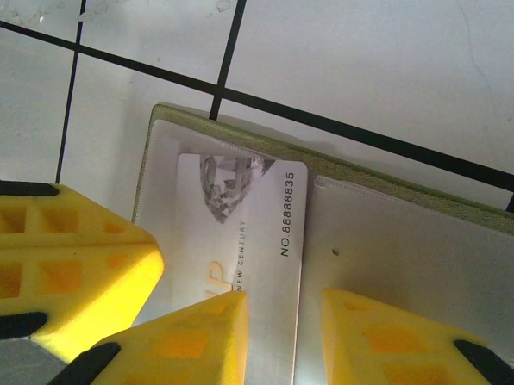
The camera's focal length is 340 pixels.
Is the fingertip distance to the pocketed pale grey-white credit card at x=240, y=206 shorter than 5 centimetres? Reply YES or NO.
YES
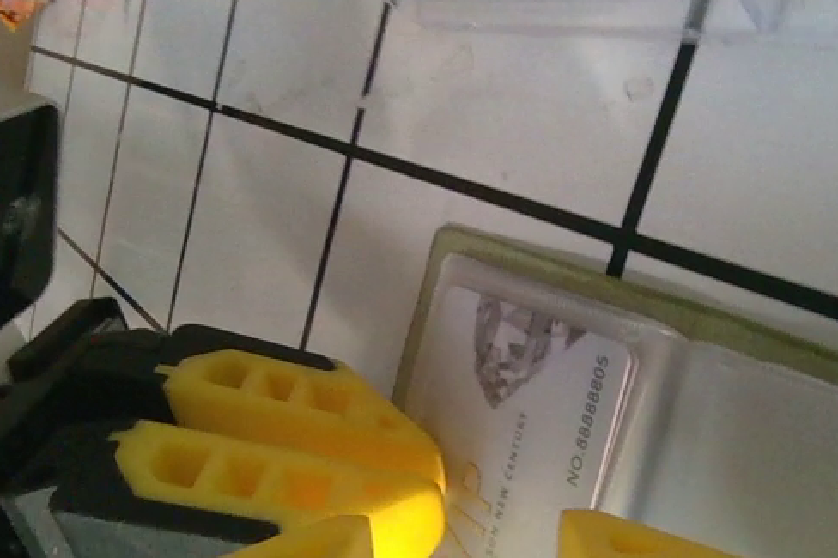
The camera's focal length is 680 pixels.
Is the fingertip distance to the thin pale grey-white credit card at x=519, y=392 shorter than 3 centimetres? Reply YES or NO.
NO
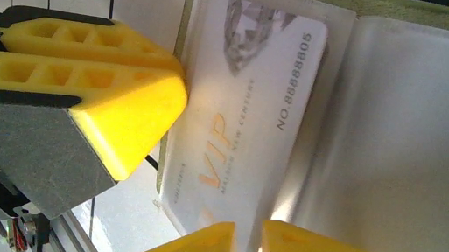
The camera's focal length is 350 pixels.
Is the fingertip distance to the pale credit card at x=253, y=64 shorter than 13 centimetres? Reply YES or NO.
YES
